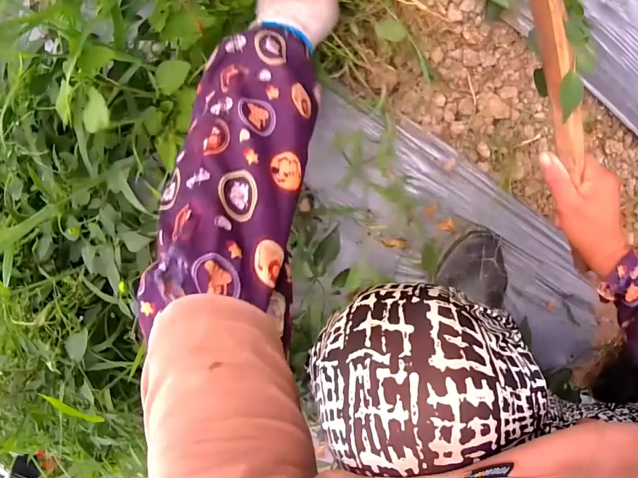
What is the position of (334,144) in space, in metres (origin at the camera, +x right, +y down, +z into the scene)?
(0.019, -0.122, 0.515)

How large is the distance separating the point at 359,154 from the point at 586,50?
0.306m

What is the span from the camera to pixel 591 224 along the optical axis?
0.310 m

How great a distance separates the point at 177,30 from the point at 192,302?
0.321 metres

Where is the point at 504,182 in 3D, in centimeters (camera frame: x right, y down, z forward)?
(24.6, -7.4, 49.0)

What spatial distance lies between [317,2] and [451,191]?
29.7 cm

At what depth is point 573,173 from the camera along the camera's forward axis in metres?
0.318

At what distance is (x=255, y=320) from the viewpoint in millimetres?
244

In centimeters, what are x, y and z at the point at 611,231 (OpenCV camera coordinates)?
(27.1, 0.0, 30.5)

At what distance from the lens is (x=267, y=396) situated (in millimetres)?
212

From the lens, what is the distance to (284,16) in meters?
0.366

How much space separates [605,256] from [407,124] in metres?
0.311

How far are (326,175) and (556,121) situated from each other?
1.013ft

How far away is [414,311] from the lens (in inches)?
7.82

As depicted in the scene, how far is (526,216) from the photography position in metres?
0.509

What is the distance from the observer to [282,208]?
28.7 cm

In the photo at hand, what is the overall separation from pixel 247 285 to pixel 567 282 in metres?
0.498

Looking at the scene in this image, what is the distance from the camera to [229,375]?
210mm
